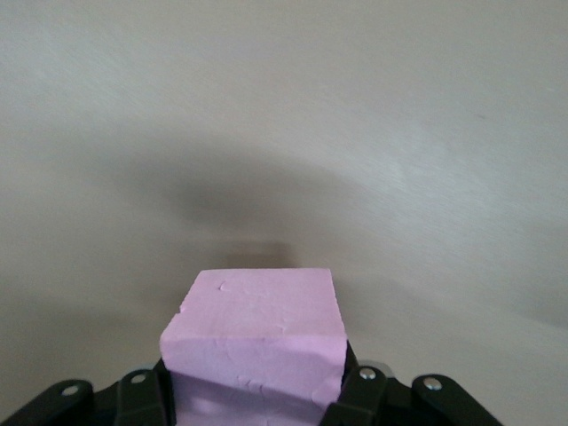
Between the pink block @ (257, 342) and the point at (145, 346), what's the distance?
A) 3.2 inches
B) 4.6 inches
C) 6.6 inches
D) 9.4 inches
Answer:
C
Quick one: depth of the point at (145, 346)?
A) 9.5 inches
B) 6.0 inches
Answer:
A
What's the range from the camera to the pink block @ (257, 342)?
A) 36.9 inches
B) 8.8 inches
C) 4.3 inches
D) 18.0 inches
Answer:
C
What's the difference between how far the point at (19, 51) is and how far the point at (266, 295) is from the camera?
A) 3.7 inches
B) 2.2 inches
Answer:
A
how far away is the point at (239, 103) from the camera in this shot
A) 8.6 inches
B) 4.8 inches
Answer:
A
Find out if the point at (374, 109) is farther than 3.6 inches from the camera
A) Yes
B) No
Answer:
A
